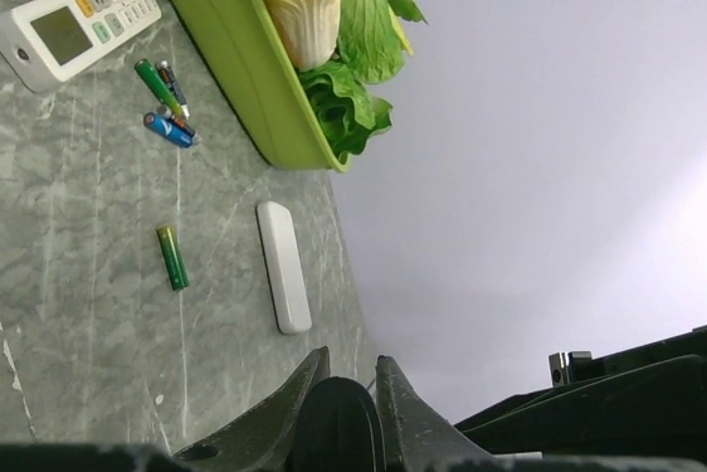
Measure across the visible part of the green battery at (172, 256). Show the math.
Actual span: about 4.4 cm
Edges: (164, 225), (181, 288)
Apparent span = sqrt((181 - 164)^2 + (288 - 225)^2) = 65 px
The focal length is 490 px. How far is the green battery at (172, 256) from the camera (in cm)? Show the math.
Depth = focal length * actual span / apparent span = 490 * 4.4 / 65 = 33.2 cm
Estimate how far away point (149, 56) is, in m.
0.37
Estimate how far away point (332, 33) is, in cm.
46.1
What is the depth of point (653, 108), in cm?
69.9
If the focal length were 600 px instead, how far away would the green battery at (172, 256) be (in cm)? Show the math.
Depth = focal length * actual span / apparent span = 600 * 4.4 / 65 = 40.6 cm
